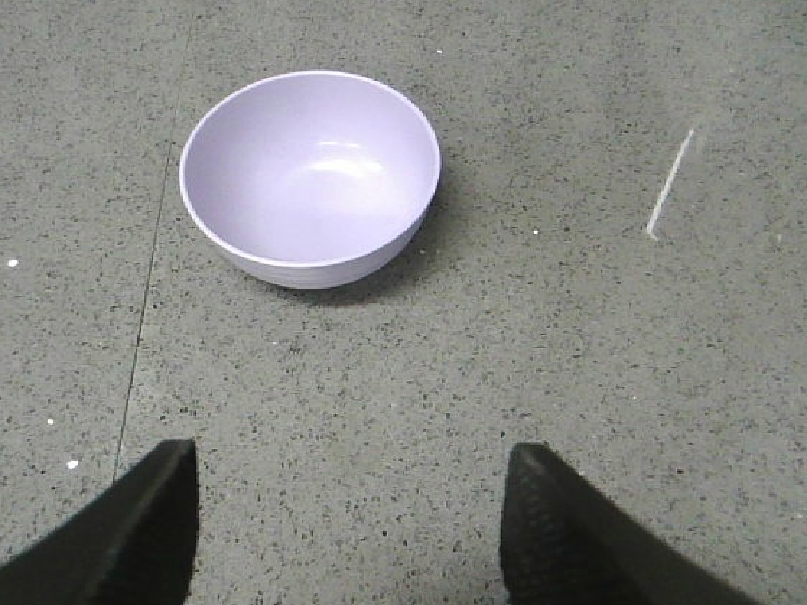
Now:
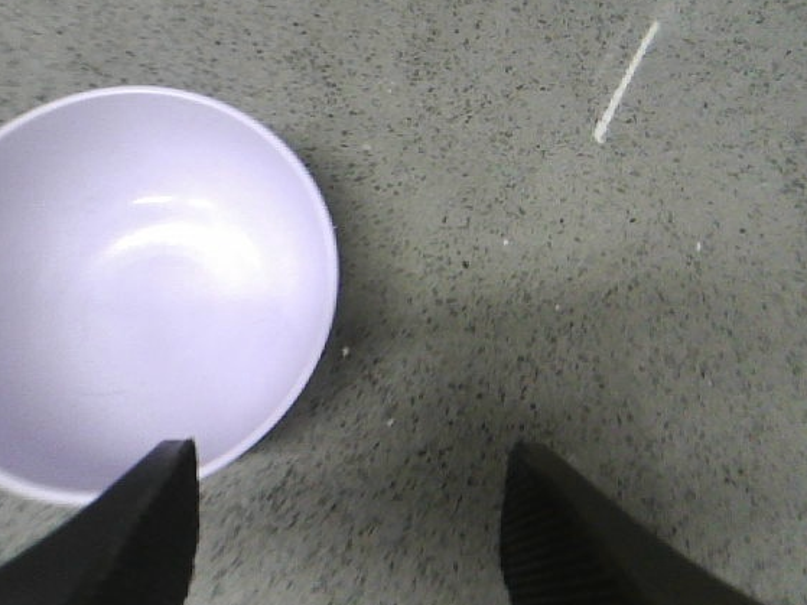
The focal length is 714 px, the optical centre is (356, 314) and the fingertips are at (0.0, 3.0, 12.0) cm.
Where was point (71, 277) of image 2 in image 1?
[273, 182]
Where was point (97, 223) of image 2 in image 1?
[295, 152]
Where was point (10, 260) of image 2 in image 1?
[242, 162]
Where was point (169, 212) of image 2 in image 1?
[340, 153]
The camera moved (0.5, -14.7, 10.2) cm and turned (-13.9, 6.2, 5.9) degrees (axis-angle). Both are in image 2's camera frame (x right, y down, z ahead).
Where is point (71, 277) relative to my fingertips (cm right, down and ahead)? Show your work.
Same point in image 1: (273, 182)
Lens distortion: small
With the camera's turn undone = (273, 182) rotated by (13.9, -6.2, -5.9) degrees = (159, 1)
Shift in y = 1 - 277 = -276 px
Pixels from centre = 1 - 314 = -313 px
Depth = (focal length · move down - pixels from centre · move ahead) / shift = (714 · (-14.7) - (-313) · 10.2) / (-276) = (-10495.8 - (-3192.6)) / (-276) = -7303.2 / (-276) = 26.5 cm
Right of the camera = (x - centre x) · depth / focal length = (71 - 356) · 26.5 / 714 = -10.6 cm
Down from the camera = (y - centre y) · depth / focal length = (277 - 314) · 26.5 / 714 = -1.4 cm
Offset = (right, down, depth) - fingertips = (-10.6, -1.4, 26.5) - (0.0, 3.0, 12.0) = (-10.6, -4.4, 14.5) cm
Would closing now pinch that exact spot? no
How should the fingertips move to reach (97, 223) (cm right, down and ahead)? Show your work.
Same point in image 1: (295, 152)
Lens distortion: small
With the camera's turn undone = (295, 152) rotated by (13.9, -6.2, -5.9) degrees = (179, -37)
Shift in y = -37 - 223 = -260 px
Pixels from centre = -37 - 314 = -351 px
Depth = (focal length · move down - pixels from centre · move ahead) / shift = (714 · (-14.7) - (-351) · 10.2) / (-260) = (-10495.8 - (-3580.2)) / (-260) = -6915.6 / (-260) = 26.6 cm
Right of the camera = (x - centre x) · depth / focal length = (97 - 356) · 26.6 / 714 = -9.6 cm
Down from the camera = (y - centre y) · depth / focal length = (223 - 314) · 26.6 / 714 = -3.4 cm
Offset = (right, down, depth) - fingertips = (-9.6, -3.4, 26.6) - (0.0, 3.0, 12.0) = (-9.6, -6.4, 14.6) cm
Would closing now pinch that exact spot? no
